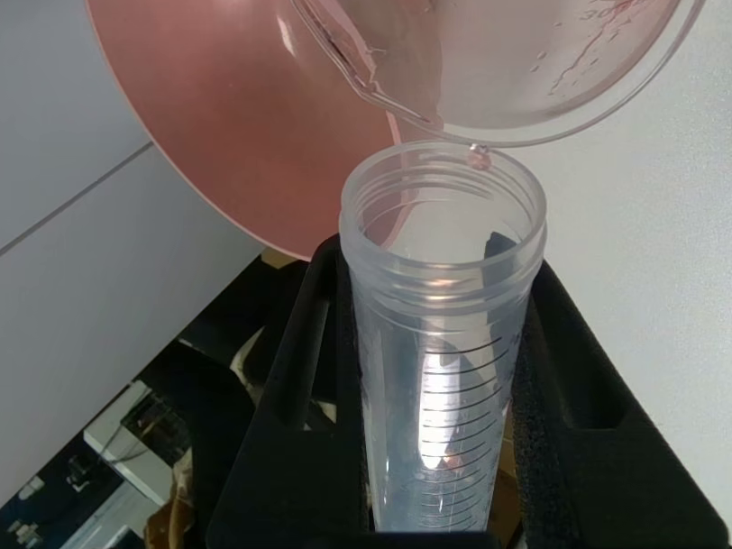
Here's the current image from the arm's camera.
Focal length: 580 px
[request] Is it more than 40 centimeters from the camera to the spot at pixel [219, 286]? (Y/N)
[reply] Y
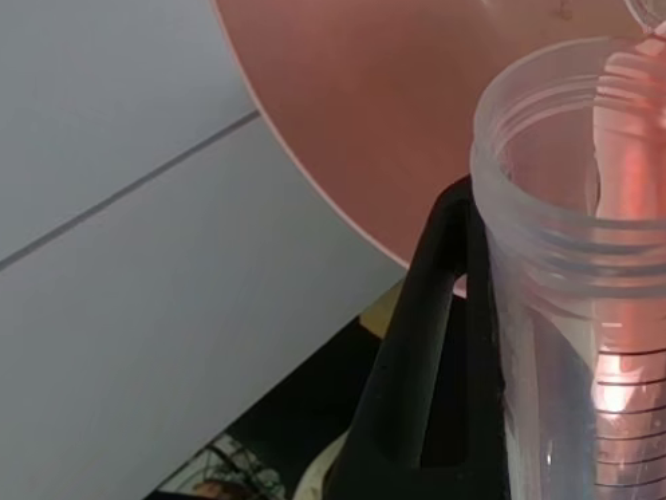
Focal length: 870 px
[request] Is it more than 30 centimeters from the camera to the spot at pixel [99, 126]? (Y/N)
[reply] Y
